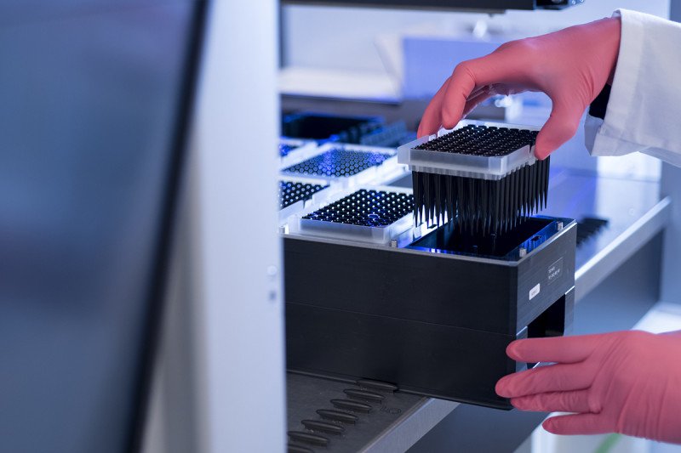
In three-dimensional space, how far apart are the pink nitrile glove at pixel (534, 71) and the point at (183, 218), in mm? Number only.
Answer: 536
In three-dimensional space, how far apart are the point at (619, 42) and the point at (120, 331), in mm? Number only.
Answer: 692
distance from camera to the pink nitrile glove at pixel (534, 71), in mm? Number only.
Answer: 1245
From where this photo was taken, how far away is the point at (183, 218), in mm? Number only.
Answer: 807
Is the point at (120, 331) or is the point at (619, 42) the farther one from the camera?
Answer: point at (619, 42)
